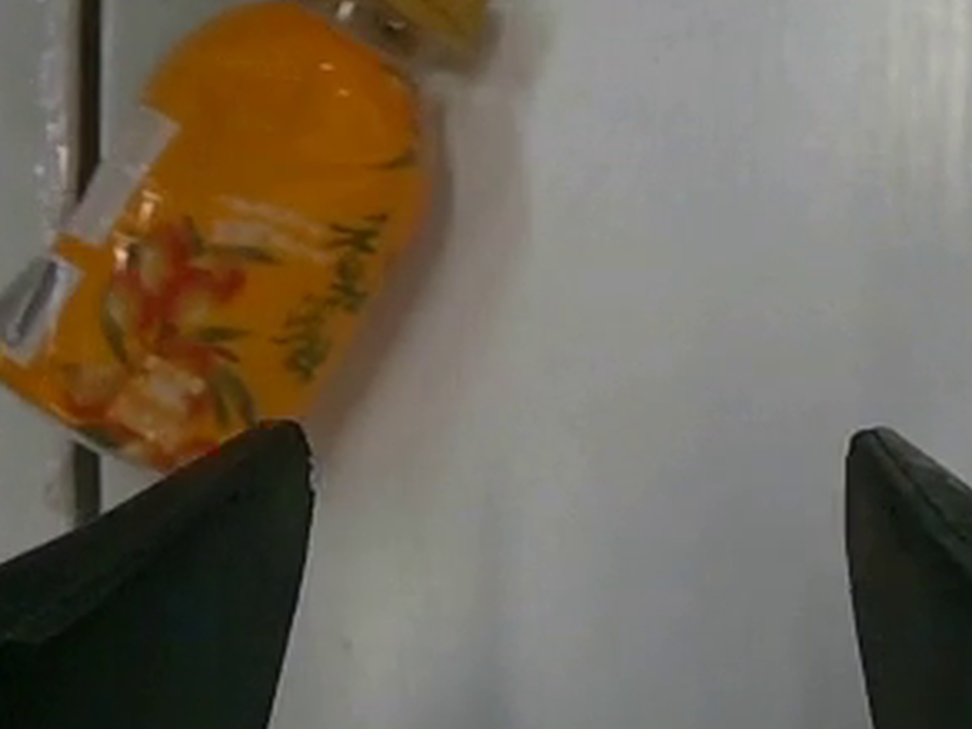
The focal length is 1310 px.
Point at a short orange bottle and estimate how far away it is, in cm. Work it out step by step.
Location: (188, 311)
Edges: (142, 101), (387, 274)
Size in pixels = √((387 − 142)² + (274 − 101)²) = 300 px
Real size ≈ 5.7 cm
Depth = focal length × real size / size in pixels = 1310 × 5.7 / 300 = 24.9 cm
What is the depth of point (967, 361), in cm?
26.9
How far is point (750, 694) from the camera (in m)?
0.28
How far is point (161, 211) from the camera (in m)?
0.24
